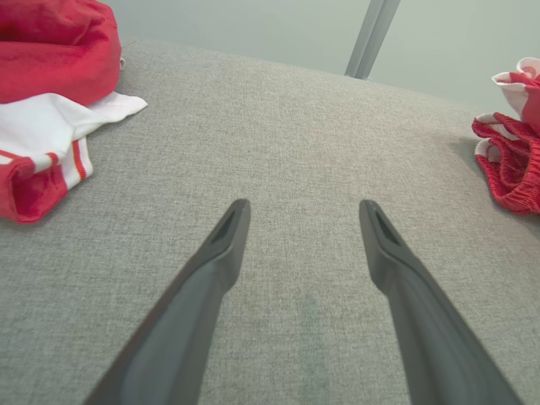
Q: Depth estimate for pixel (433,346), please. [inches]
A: Around 2in.
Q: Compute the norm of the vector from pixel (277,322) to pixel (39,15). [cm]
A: Roughly 21cm.
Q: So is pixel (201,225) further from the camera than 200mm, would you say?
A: no
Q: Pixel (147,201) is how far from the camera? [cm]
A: Depth: 16cm.
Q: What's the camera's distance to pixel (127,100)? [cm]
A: About 20cm from the camera.
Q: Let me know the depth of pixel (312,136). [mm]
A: Close to 222mm.
